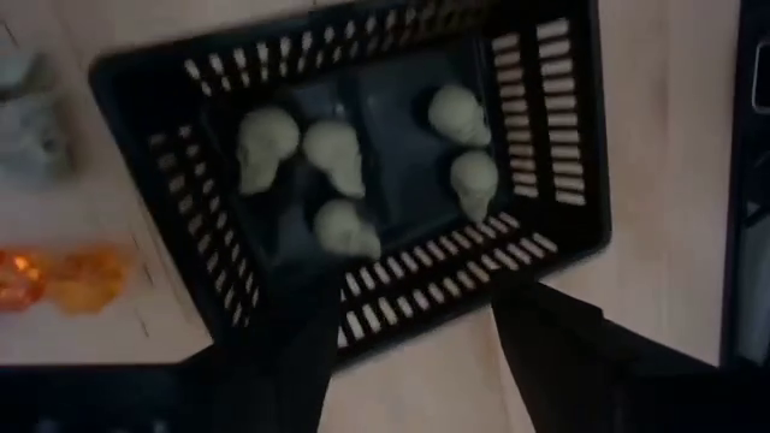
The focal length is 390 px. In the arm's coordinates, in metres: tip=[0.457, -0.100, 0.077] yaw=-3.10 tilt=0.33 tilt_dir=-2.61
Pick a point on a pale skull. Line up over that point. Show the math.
Pale skull: at (455, 112)
Going straight down, the gripper lands at: (371, 239)
Offset right in the picture ≈ 0.036 m
Offset up in the picture ≈ 0.053 m
Picture right, in the arm's axes = (cos(yaw), sin(yaw)) = (cos(-3.10), sin(-3.10)) = (-0.999, -0.042)
Picture up, in the arm's axes = (-sin(yaw), cos(yaw)) = (0.042, -0.999)
Move = offset right × picture right + offset up × picture up = 0.036 × (-0.999, -0.042) + 0.053 × (0.042, -0.999) = (-0.034, -0.054) m
Target = tip + move = (0.457, -0.100) + (-0.034, -0.054) = (0.423, -0.154) m
Length of the move = √((-0.034)² + (-0.054)²) = 0.064 m
Lined up to begin with (within 0.02 m)? 0.064 ≥ 0.02, so no
